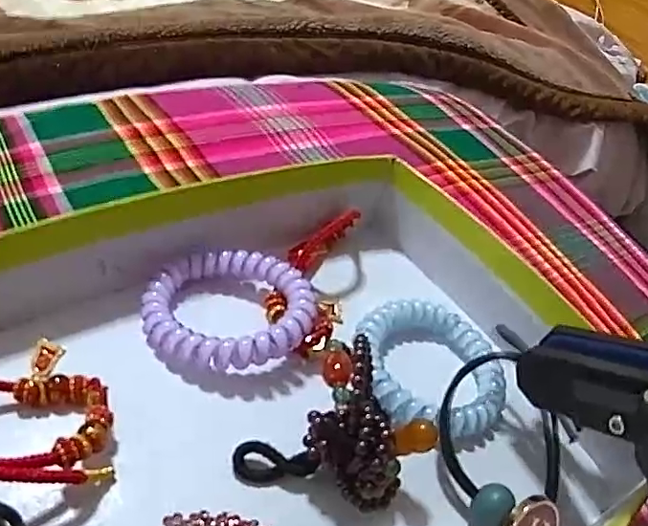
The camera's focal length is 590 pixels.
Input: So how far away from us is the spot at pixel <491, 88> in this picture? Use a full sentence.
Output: The camera is separated from the spot at pixel <491, 88> by 61.6cm.
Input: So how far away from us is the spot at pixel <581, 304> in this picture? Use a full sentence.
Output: The camera is separated from the spot at pixel <581, 304> by 25.2cm.
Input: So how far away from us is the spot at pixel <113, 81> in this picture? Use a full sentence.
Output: The camera is separated from the spot at pixel <113, 81> by 40.9cm.
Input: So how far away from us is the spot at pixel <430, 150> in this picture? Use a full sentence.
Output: The camera is separated from the spot at pixel <430, 150> by 32.2cm.
